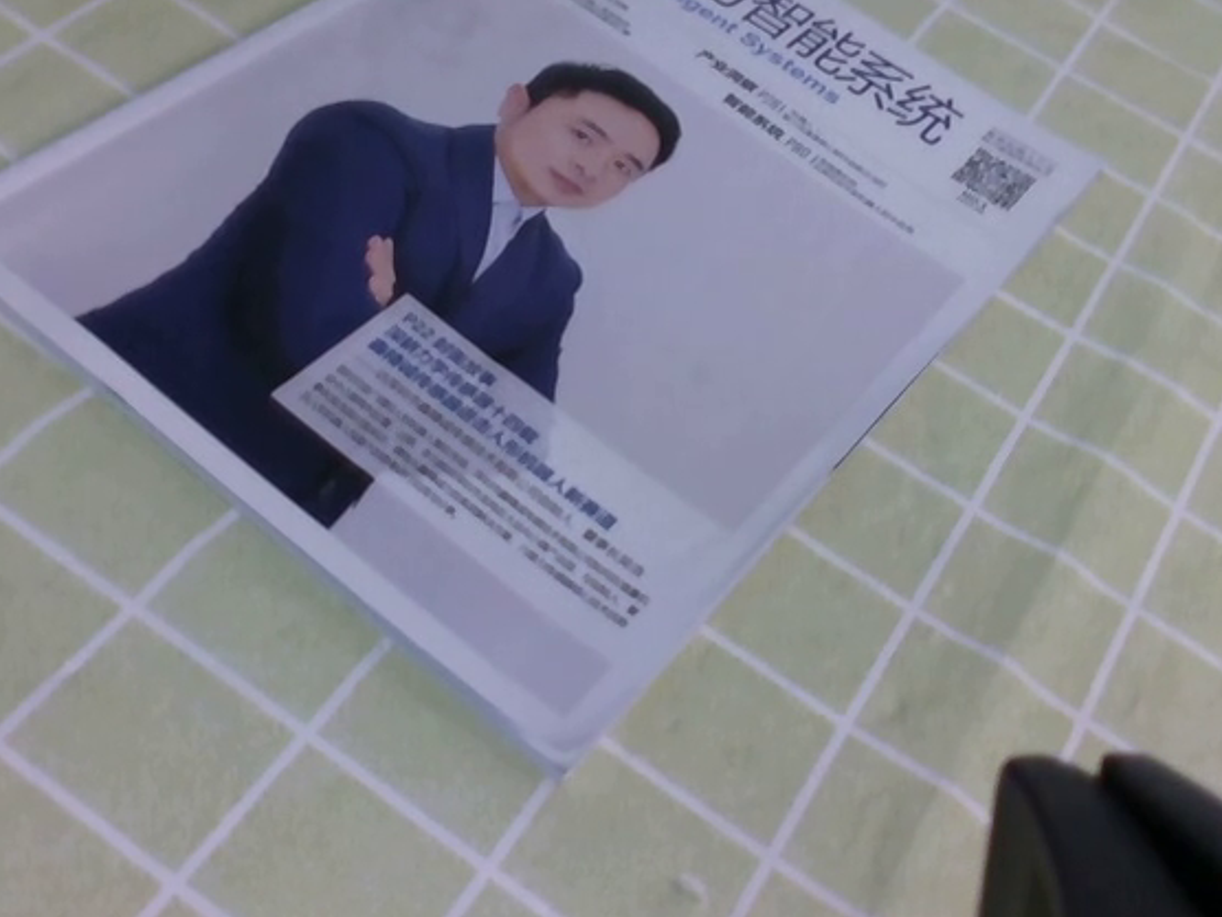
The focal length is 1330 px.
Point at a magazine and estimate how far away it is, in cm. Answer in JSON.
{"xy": [521, 271], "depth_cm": 36.9}
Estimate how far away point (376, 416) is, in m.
0.333
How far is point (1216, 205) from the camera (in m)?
0.453
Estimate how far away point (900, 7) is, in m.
0.476
